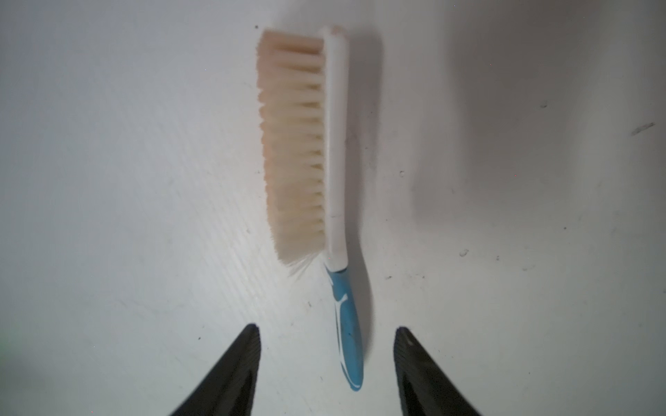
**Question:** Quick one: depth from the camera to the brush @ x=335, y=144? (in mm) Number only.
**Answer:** 91

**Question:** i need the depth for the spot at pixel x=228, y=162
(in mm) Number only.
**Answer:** 117

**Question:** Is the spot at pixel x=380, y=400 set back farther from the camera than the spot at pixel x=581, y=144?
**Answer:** yes

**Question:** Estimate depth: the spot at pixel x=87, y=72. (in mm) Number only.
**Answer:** 101

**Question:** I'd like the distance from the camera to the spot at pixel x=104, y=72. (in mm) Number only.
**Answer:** 102

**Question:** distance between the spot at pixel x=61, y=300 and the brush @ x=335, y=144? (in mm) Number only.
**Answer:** 182

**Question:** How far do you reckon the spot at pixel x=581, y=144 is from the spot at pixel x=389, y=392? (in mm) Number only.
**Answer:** 196

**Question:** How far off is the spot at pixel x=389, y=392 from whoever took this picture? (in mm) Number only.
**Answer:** 180

